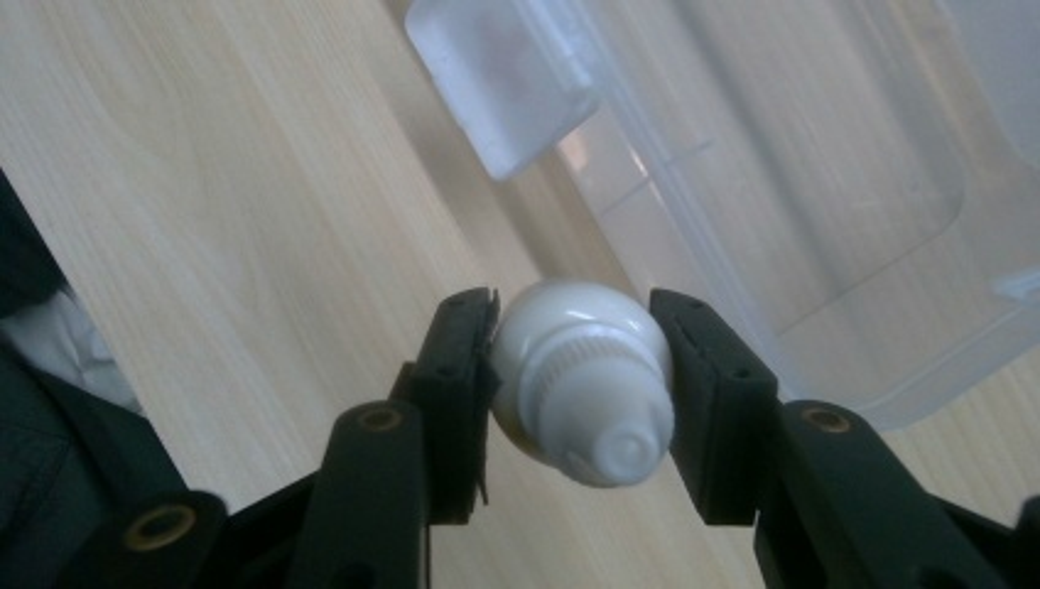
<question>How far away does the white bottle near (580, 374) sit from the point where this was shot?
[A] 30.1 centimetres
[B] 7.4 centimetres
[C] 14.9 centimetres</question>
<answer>[B] 7.4 centimetres</answer>
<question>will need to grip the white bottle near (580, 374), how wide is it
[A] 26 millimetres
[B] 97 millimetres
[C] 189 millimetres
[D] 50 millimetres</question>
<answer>[A] 26 millimetres</answer>
